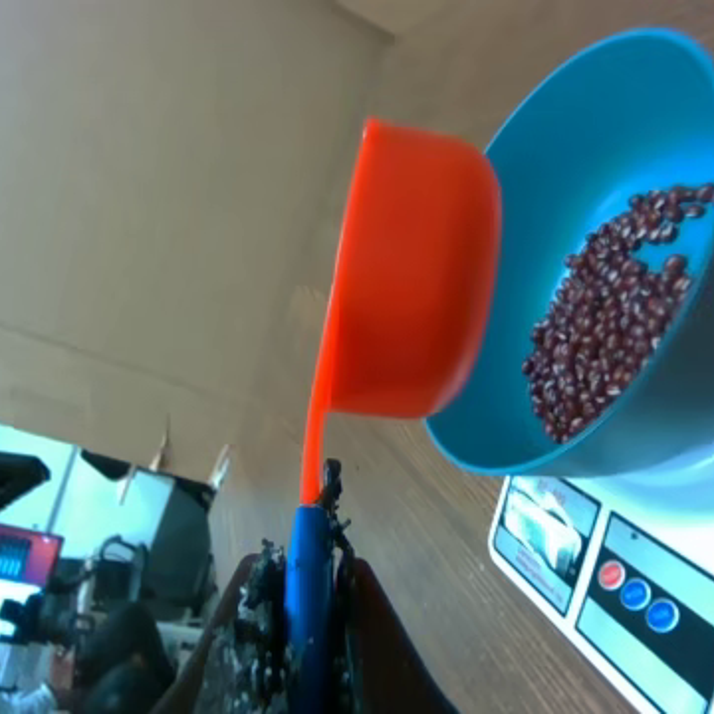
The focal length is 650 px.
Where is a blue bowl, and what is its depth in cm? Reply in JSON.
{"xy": [637, 121], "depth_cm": 26.0}
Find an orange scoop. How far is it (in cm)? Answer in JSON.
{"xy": [417, 258], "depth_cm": 11.7}
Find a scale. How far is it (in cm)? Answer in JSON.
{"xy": [663, 556], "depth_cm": 24.4}
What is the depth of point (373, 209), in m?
0.118
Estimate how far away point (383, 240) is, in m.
0.117
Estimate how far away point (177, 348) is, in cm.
104.0
